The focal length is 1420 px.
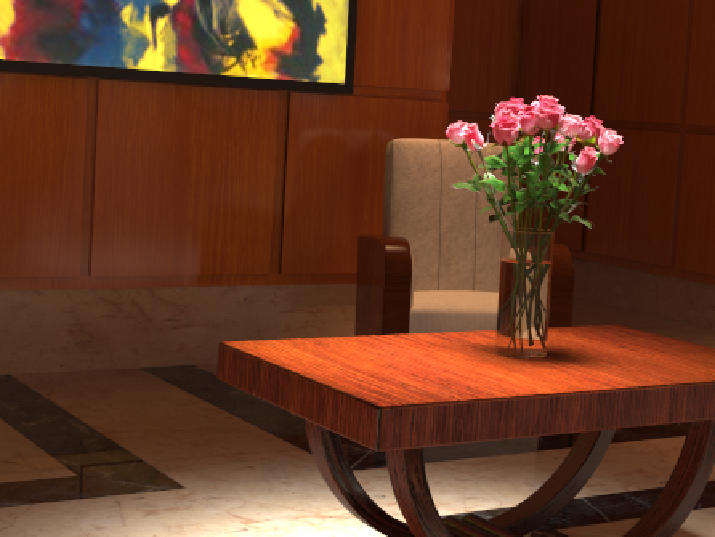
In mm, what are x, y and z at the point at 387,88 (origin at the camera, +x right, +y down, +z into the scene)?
(129, -772, 6095)

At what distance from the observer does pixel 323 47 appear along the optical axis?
19.1 feet

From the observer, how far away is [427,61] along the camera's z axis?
20.2 feet

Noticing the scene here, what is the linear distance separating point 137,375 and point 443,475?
172cm

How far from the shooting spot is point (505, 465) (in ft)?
14.4

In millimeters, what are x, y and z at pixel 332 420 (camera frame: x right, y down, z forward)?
(-46, 293, 2769)

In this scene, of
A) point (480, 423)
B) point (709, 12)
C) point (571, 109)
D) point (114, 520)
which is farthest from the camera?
point (571, 109)

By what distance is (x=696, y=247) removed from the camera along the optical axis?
761cm

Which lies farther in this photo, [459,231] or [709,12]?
[709,12]

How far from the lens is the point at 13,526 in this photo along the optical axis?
3.61 metres

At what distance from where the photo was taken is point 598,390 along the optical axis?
287 cm

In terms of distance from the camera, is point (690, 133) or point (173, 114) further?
point (690, 133)

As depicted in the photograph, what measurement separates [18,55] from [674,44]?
3.92 metres

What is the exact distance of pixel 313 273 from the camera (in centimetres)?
601

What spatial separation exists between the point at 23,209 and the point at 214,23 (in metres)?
1.02

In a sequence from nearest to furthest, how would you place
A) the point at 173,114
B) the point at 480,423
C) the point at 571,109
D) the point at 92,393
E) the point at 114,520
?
the point at 480,423
the point at 114,520
the point at 92,393
the point at 173,114
the point at 571,109

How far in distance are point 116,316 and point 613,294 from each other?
362cm

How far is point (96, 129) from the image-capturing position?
18.0 ft

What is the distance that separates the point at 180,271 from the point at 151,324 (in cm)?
24

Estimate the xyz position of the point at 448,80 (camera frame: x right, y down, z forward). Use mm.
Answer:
(401, -831, 6256)

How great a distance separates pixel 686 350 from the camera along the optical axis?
3428 mm

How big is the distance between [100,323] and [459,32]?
3921 millimetres
